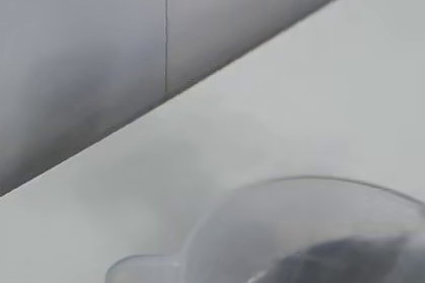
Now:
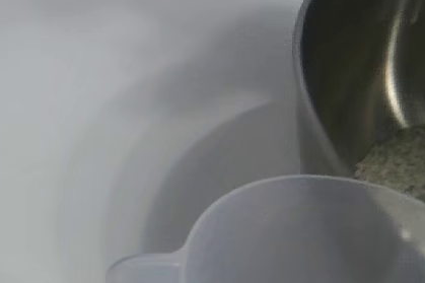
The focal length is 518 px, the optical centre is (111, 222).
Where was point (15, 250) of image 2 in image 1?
out of view
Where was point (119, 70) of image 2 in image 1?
[122, 245]
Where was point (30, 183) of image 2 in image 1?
out of view
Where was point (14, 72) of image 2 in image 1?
[44, 228]
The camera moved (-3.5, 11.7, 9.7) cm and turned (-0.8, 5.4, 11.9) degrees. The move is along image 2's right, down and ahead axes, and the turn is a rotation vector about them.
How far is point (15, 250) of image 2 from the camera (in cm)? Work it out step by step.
Same point in image 1: out of view, so can't triangulate
Estimated depth ≈ 27.3 cm
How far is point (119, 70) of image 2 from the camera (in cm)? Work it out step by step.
Same point in image 1: (122, 245)
Lens distortion: small
Without the rotation = (122, 245) rotated by (0.8, -5.4, -11.9) degrees = (77, 240)
Disparity in y = 240 - 70 = 170 px
Pixels from centre = 240 - 222 = 18 px
Depth = (focal length * move down - pixels from centre * move ahead) / disparity = (518 * 11.7 - 18 * 9.7) / 170 = (6060.6 - 174.6) / 170 = 5886 / 170 = 34.6 cm
